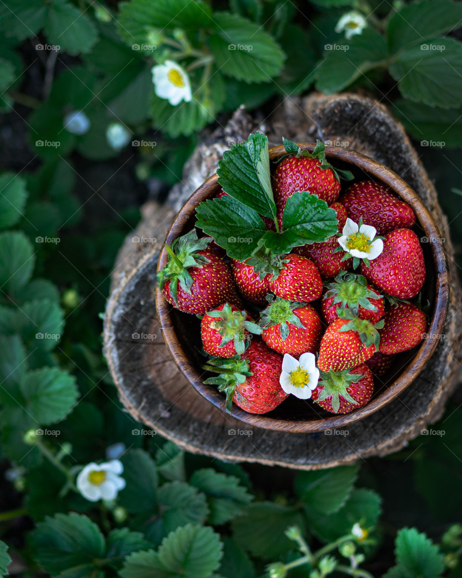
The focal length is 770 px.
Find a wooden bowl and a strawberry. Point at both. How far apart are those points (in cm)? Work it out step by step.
Wooden bowl: pixel (292, 406), depth: about 43.5 cm
Strawberry: pixel (306, 175), depth: about 39.3 cm
Gap across the image: about 12.5 cm
Depth gap = 43.5 - 39.3 = 4.2 cm
Straight-line distance = sqrt(gap across the image^2 + depth gap^2) = sqrt(12.5^2 + 4.2^2) = 13.2 cm
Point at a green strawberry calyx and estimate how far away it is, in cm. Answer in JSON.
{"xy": [183, 262], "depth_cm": 39.5}
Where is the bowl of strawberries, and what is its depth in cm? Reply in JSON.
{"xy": [301, 285], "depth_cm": 38.2}
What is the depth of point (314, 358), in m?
0.392
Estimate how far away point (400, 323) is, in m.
0.400
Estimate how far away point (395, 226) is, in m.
0.406
